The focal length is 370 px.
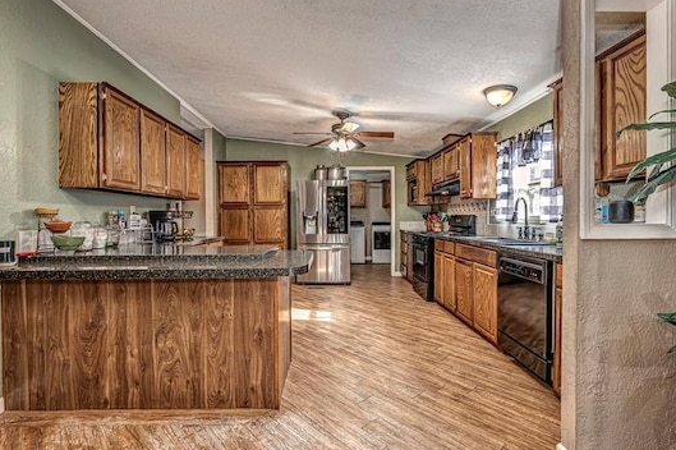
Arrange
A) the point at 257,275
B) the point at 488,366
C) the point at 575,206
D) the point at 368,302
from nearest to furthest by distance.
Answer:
the point at 575,206 < the point at 257,275 < the point at 488,366 < the point at 368,302

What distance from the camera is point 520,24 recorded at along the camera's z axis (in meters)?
2.44

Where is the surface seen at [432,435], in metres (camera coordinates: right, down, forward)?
(0.49, 1.08, 1.92)

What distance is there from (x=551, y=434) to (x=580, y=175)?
1.34m

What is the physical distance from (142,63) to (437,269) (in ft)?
13.0

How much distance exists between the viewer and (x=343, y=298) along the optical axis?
16.6 ft

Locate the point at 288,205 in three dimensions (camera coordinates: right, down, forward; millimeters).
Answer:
(-898, -357, 6514)

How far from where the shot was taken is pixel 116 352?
2.08 metres

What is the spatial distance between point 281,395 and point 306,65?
8.69 feet

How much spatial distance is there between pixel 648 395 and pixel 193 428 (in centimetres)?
218

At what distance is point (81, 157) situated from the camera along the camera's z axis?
251cm

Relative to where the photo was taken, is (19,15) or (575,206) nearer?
(575,206)

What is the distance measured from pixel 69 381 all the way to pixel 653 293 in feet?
9.85

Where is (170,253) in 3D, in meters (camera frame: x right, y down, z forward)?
(-1.04, 0.18, 2.26)

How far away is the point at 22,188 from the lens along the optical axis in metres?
2.23

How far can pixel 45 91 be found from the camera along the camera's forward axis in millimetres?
2399

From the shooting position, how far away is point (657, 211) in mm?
1629

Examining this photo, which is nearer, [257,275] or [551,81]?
[257,275]

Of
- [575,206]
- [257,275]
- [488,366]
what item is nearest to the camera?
[575,206]

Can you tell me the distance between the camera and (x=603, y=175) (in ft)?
7.57

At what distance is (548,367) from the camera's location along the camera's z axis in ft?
7.92

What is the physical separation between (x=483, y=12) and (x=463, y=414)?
2433 mm

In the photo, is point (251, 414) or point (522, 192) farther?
point (522, 192)
